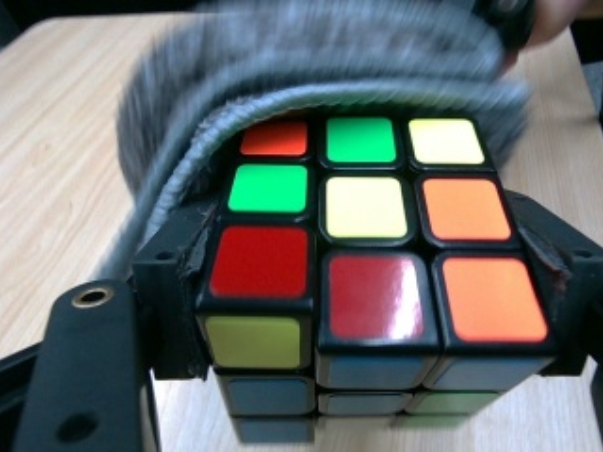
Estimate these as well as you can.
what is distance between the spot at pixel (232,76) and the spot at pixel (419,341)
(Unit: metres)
My estimate is 0.079 metres.
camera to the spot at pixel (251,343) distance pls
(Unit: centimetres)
It's roughly 7.5 centimetres from the lens.
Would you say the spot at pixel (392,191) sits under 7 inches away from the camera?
Yes
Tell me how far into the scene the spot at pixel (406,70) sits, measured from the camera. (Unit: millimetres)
Maybe 108 millimetres.
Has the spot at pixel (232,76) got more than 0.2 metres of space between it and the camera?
No
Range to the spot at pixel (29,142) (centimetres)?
36.2 centimetres or so.
